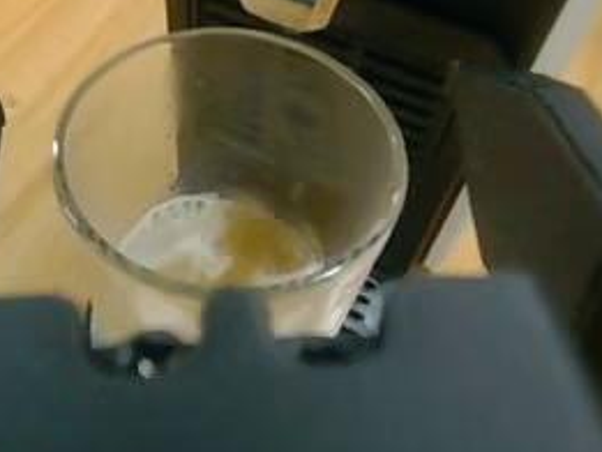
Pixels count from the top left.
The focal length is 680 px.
Q1. Checking: how far is the spot at 197,395 from my camera right now? In cm, please.
A1. 5.1

Q2. Please determine how far apart the spot at 72,38 and the spot at 197,395 are. In cm, please.
A2. 28.5

Q3. Next, the distance between the spot at 497,342 and the spot at 47,141. In cm, please.
A3. 24.1

Q4. Which has the larger depth value, the spot at 448,192 or the spot at 72,38?
A4. spot at 72,38

Q5. Compared with the spot at 390,10, is the spot at 497,342 farther from the camera? (yes/no)
A5. No.

